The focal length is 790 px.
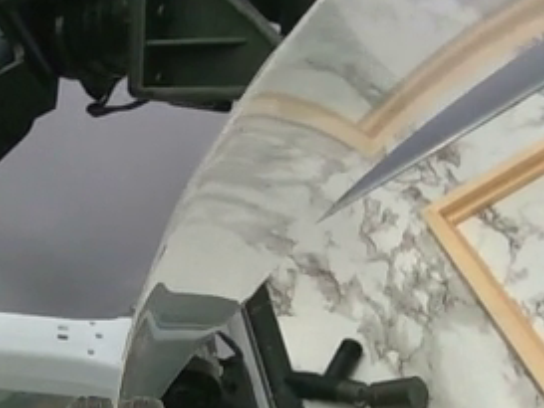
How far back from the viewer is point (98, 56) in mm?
450

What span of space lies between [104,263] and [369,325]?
1.150 ft

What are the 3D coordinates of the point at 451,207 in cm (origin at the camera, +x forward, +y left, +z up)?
(77.3, -16.6, -0.6)

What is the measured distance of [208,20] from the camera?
365mm

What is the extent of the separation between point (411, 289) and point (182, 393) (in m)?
0.24

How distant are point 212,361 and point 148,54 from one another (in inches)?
13.04

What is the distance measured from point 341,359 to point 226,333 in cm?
17.1

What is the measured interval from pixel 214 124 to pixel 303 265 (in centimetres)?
17.9

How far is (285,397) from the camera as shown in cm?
71.5

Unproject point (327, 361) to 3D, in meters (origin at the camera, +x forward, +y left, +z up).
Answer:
(0.723, -0.051, -0.145)

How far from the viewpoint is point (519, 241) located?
0.72m

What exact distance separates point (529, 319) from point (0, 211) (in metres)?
0.55

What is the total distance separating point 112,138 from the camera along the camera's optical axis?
2.758ft

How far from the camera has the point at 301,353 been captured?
29.38 inches

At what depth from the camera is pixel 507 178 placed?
0.77 m

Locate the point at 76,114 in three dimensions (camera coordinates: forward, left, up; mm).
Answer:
(816, 204, 94)

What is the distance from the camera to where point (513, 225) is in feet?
2.41

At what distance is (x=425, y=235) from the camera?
78.0cm
